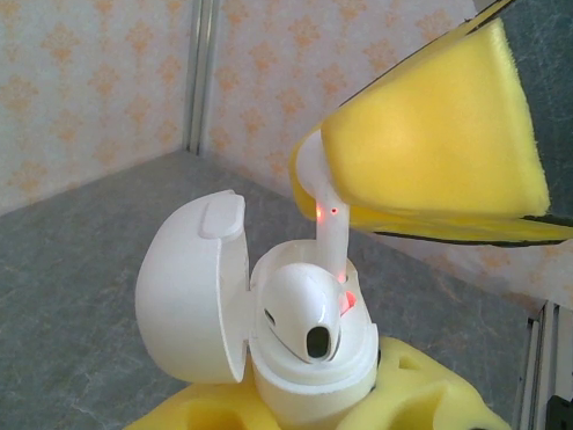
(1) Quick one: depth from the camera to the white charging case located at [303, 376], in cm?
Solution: 6.6
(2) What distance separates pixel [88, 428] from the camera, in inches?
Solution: 16.5
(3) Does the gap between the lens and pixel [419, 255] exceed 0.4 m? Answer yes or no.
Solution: Yes.
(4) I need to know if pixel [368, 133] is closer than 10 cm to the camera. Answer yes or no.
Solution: Yes.
